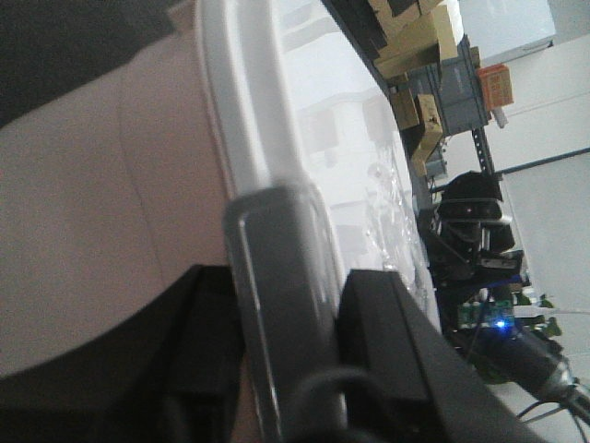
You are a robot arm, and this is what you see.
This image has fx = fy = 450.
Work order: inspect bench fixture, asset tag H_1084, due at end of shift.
Point [366, 86] closer than 10 cm to the lens?
=> no
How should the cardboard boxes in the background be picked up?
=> Gently, without crushing the sides
Compared with point [262, 347], is point [100, 20] closer to the camera?
=> no
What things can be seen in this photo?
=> There is a long grey piece between dark gripper fingers, a large pale surface, a shiny white area, some boxes, dark equipment with a blue light, and cables.
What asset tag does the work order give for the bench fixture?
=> The asset tag for the bench fixture is H_1084.
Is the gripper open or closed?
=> Closed around something
